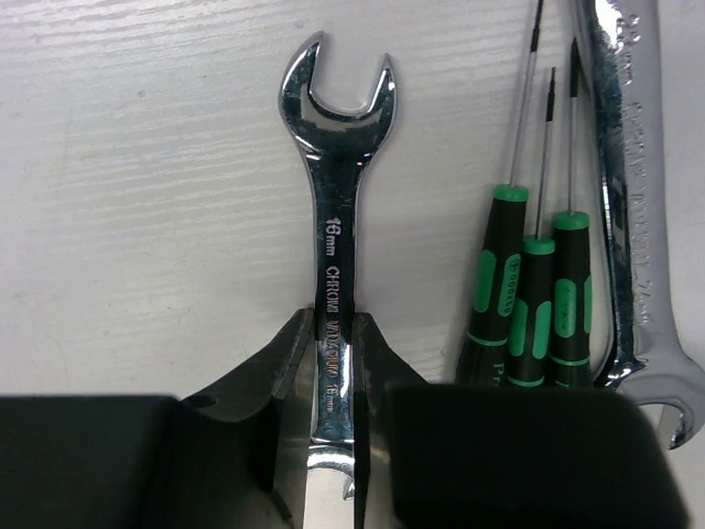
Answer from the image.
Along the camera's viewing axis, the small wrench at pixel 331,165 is 0.124 meters out.
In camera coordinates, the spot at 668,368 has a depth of 0.156 meters.
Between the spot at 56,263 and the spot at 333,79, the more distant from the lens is the spot at 56,263.
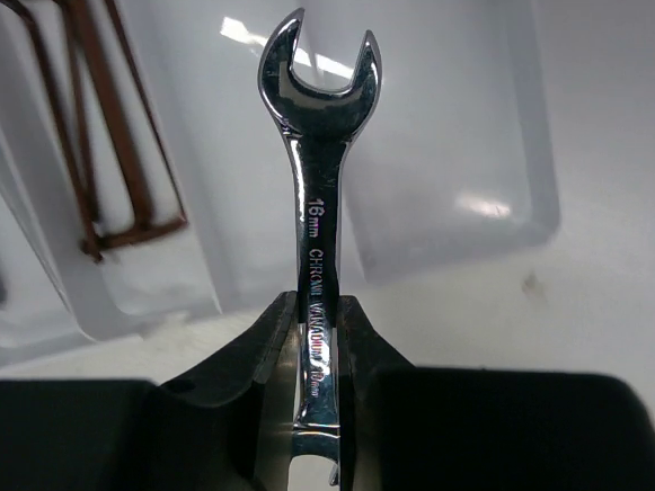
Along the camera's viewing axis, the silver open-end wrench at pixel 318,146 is 0.121 meters out.
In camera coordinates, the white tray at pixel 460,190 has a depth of 0.245 meters.
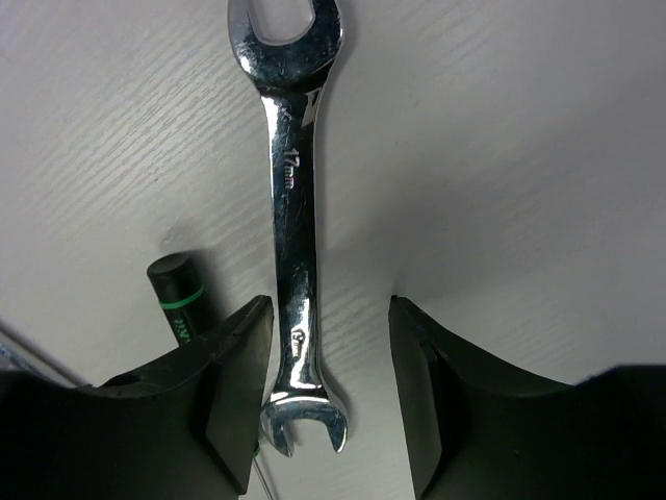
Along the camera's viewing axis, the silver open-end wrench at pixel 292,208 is 0.138 meters out.
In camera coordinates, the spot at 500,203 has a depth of 0.133 meters.
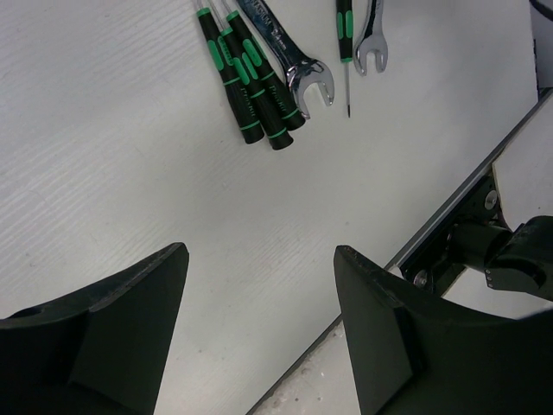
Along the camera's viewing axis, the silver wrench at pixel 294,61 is 0.272 meters out.
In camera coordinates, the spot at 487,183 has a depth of 0.462 meters.
